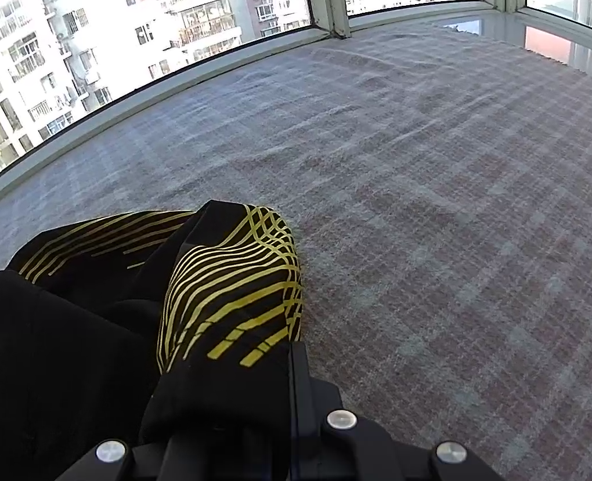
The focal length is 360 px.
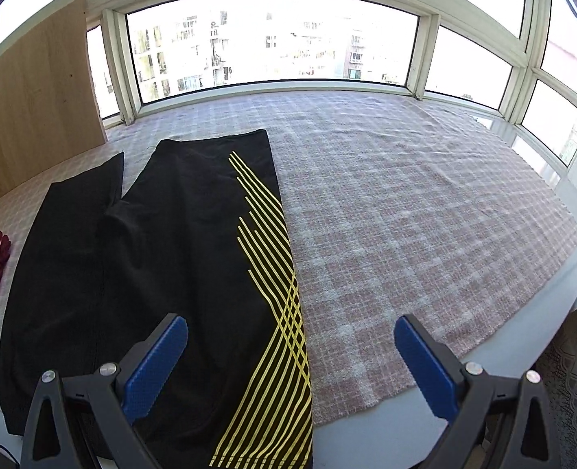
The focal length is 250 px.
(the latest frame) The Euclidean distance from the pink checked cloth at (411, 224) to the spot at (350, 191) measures 9 centimetres.
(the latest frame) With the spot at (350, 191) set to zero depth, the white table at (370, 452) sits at -20 centimetres.
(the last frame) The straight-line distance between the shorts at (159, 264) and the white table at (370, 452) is 26 centimetres.
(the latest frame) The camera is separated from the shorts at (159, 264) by 24 centimetres.
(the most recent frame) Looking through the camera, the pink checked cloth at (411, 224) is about 30 centimetres away.
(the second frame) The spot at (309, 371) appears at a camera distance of 18 centimetres.
